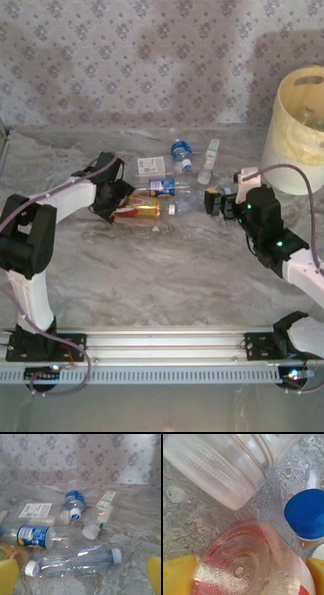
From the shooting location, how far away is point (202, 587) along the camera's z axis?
0.07 meters

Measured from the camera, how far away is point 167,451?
4.6 centimetres

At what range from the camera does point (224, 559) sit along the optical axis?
0.08 meters

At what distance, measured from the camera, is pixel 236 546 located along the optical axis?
0.08 m

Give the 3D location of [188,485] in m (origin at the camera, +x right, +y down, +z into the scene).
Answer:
(-0.034, -0.018, 0.084)

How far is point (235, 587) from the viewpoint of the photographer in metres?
0.07

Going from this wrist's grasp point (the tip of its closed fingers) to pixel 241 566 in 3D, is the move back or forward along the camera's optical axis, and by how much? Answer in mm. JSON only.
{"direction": "back", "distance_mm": 20}

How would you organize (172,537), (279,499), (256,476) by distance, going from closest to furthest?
1. (256,476)
2. (172,537)
3. (279,499)

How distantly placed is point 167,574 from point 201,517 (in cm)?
4.0

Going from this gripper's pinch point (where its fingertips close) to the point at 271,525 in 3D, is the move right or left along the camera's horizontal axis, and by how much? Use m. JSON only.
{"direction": "right", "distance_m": 0.019}

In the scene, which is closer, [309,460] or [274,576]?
[274,576]

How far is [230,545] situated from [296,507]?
0.149 feet

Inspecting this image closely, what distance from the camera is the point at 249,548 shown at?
7.6cm

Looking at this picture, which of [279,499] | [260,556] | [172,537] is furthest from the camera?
[279,499]

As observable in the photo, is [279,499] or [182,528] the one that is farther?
[279,499]

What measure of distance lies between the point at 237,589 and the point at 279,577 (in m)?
0.02

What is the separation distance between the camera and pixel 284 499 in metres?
0.12

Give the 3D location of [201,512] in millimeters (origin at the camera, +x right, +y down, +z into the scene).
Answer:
(-29, -1, 93)

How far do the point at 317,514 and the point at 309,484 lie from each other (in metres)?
0.06

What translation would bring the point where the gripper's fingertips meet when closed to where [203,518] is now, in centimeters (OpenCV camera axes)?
(-3.4, -3.2, 0.2)

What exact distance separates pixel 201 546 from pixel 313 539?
0.261 ft

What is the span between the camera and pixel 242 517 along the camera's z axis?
4.18 inches

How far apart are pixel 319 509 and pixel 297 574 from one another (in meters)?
0.04

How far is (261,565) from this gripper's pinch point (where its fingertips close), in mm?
26

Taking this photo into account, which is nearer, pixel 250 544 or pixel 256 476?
pixel 256 476

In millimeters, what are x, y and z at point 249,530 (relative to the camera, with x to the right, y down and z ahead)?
(3, 10, 82)

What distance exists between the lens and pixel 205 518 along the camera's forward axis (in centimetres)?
9.6
